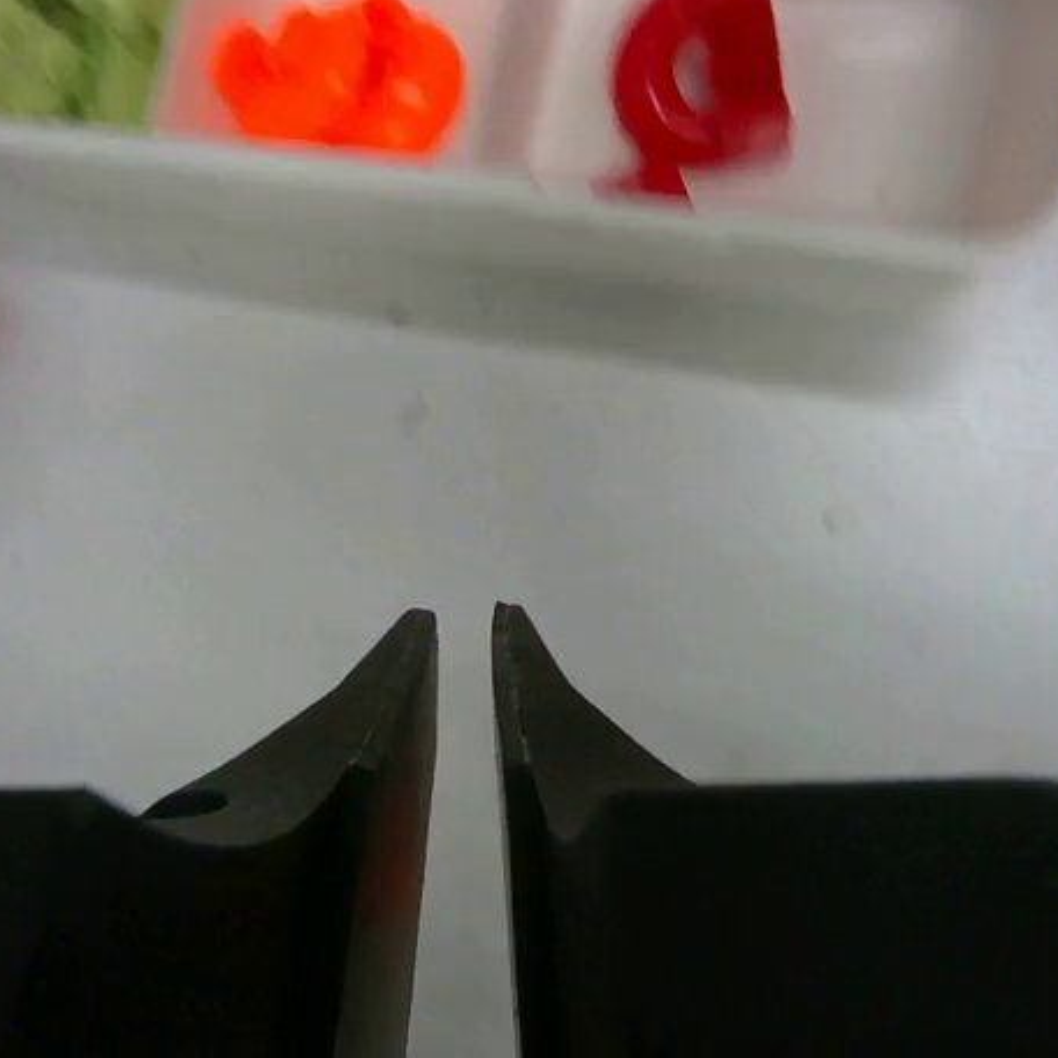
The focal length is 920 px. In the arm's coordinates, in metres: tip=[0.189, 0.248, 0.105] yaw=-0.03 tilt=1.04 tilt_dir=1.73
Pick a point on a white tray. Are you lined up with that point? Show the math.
White tray: at (943, 61)
Spot straight below the gripper: (579, 628)
Error right in the picture ≈ 0.092 m
Error up in the picture ≈ 0.132 m
Picture right, in the arm's axes = (cos(yaw), sin(yaw)) = (cos(-0.03), sin(-0.03)) = (1.000, -0.030)
Picture up, in the arm's axes = (-sin(yaw), cos(yaw)) = (0.030, 1.000)
Move = error right × picture right + error up × picture up = 0.092 × (1.000, -0.030) + 0.132 × (0.030, 1.000) = (0.096, 0.129) m
Target = tip + move = (0.189, 0.248) + (0.096, 0.129) = (0.285, 0.377) m
Distance to move = √(0.096² + 0.129²) = 0.161 m
Lined up (within 0.02 m)? 0.161 ≥ 0.02, so no
